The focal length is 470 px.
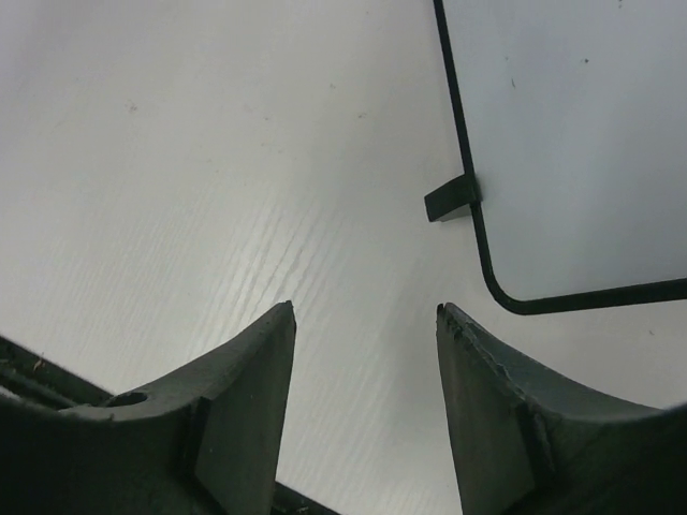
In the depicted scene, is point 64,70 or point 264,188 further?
point 64,70

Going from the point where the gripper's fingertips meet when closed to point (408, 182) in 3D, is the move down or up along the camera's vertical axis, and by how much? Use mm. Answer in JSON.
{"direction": "up", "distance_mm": 55}

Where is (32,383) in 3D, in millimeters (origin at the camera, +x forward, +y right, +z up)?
(255, -165, -67)

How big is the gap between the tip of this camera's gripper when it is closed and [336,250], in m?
0.088

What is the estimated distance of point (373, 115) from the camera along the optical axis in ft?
0.777

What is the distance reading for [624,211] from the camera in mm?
138

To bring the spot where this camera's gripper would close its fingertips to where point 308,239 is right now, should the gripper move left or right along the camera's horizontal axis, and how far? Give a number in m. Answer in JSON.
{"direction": "left", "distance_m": 0.024}

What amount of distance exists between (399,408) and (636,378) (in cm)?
11.1

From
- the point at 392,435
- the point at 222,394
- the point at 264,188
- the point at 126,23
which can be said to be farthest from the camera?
the point at 126,23

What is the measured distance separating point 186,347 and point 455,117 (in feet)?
0.590

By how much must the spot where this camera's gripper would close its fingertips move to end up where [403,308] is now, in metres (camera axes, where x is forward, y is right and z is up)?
(0.077, 0.023, -0.008)

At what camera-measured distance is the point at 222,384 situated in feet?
0.273

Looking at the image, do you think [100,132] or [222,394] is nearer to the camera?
[222,394]

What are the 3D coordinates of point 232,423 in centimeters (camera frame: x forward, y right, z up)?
(8.2, -1.9, -2.9)

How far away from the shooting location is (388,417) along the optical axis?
22.3 cm

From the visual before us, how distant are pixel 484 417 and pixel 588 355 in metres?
0.153

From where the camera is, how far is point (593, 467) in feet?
0.164

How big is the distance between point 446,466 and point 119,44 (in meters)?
0.283

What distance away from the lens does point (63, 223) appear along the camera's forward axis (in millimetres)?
260

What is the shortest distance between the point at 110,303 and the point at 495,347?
0.217 meters

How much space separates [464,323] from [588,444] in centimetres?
7.3

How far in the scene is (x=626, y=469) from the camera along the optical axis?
4.5cm

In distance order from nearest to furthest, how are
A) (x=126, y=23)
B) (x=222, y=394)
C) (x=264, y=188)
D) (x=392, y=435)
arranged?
(x=222, y=394)
(x=392, y=435)
(x=264, y=188)
(x=126, y=23)

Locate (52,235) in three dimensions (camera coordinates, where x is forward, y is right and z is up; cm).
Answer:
(26.1, -15.9, 1.2)

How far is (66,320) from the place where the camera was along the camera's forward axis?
255mm

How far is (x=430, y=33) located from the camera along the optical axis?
0.236 meters

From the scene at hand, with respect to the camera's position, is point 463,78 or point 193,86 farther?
point 193,86
